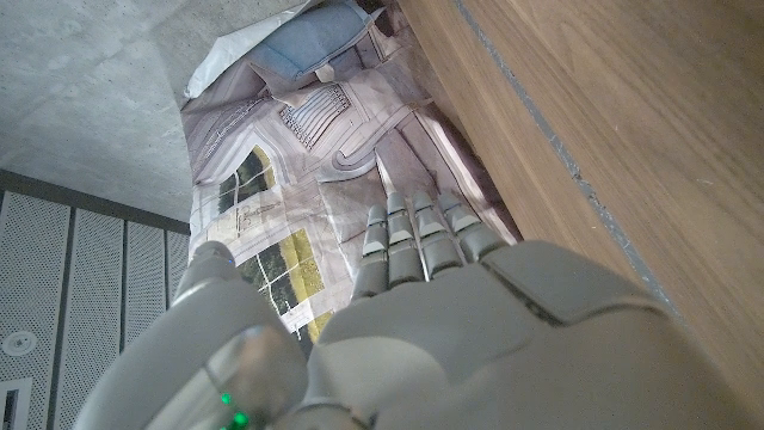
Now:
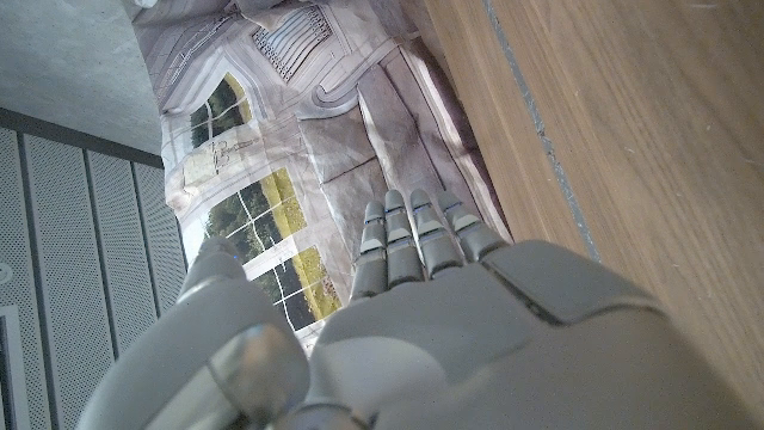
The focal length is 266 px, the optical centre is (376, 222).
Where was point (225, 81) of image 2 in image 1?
[253, 153]
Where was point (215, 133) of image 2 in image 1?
[240, 199]
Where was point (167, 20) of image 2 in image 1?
[209, 107]
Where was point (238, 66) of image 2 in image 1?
[265, 139]
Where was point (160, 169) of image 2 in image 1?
[188, 235]
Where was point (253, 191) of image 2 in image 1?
[271, 253]
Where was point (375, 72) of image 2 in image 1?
[392, 135]
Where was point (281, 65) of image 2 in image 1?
[304, 135]
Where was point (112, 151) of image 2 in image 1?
[150, 221]
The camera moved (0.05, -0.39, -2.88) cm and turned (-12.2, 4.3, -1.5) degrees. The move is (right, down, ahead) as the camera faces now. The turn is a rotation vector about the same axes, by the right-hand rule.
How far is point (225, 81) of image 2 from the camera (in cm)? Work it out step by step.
Match in image 1: (253, 153)
Lens distortion: small, but non-square pixels can throw off triangulation
Estimated depth ≈ 76.3 cm
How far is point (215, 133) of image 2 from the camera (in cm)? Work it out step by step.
Match in image 1: (240, 199)
Lens distortion: small
With the camera's turn undone = (240, 199) rotated by (12.2, -4.3, 1.5) degrees = (208, 133)
Parallax in x = 208 - 215 = -7 px, too small to triangulate
Estimated depth ≈ 73.3 cm
